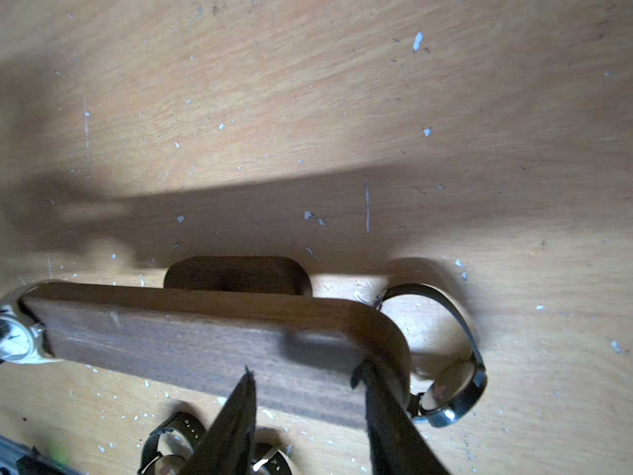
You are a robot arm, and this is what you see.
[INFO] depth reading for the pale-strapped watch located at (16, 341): 16.2 centimetres
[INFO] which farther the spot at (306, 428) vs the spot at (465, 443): The spot at (306, 428)
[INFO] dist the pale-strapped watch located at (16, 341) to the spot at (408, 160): 26.8 centimetres
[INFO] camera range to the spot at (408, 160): 15.6 centimetres
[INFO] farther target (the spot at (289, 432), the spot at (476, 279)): The spot at (289, 432)
